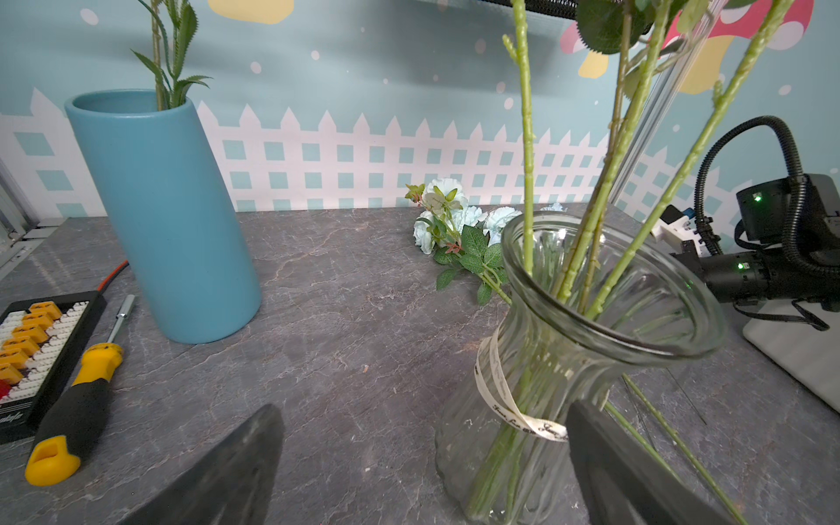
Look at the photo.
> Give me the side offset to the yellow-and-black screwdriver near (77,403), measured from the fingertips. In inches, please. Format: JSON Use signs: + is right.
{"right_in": -11}
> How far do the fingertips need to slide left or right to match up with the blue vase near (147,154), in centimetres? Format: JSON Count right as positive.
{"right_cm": -20}
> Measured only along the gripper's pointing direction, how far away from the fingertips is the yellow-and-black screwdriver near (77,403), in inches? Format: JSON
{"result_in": 4}
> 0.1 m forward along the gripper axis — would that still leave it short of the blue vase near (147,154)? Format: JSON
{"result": true}
